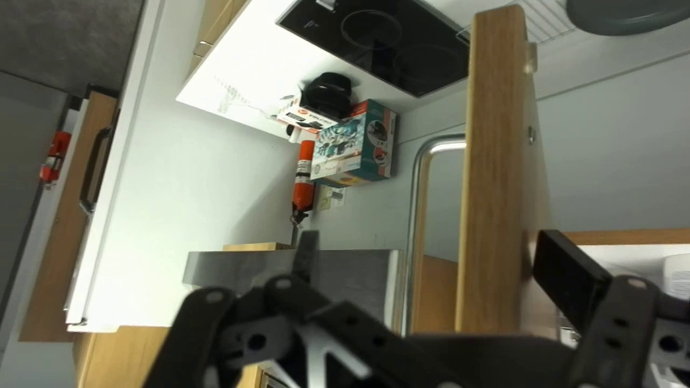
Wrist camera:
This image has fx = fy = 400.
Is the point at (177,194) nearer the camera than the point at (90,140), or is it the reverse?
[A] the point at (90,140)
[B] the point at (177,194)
B
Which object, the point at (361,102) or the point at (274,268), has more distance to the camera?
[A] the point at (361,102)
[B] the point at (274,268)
A
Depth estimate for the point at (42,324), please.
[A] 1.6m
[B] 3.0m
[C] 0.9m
B
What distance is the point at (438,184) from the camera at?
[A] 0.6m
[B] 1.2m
B
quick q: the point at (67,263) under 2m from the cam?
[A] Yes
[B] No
B
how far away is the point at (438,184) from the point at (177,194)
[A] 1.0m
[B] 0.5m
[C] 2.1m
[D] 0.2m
A
